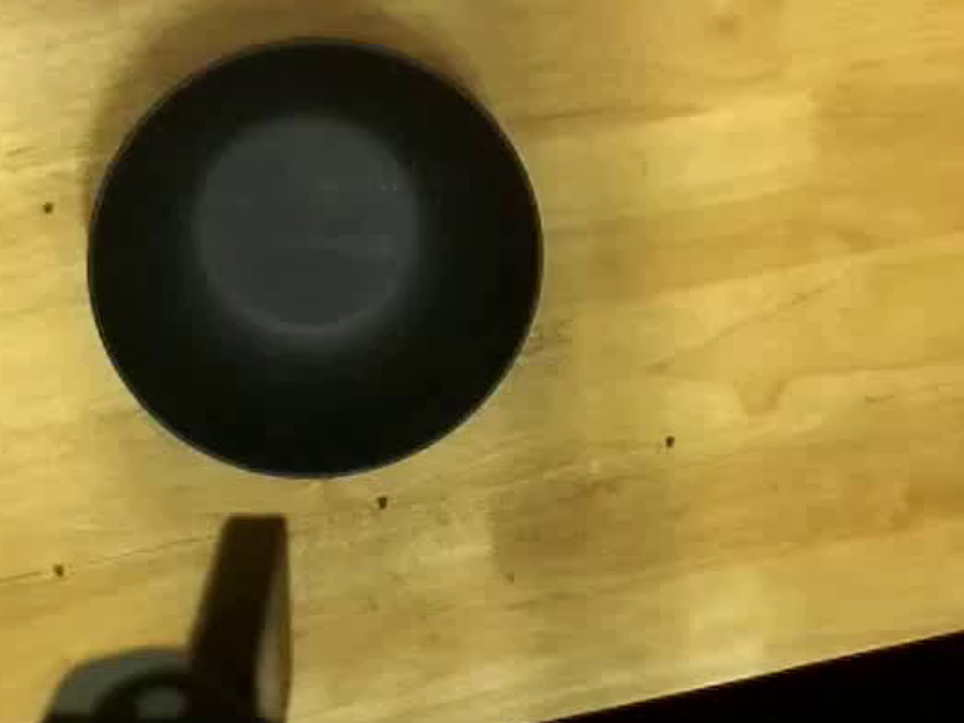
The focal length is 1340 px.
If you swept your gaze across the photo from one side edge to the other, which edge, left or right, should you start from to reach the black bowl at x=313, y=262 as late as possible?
right

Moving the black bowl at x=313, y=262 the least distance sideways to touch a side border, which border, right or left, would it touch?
left

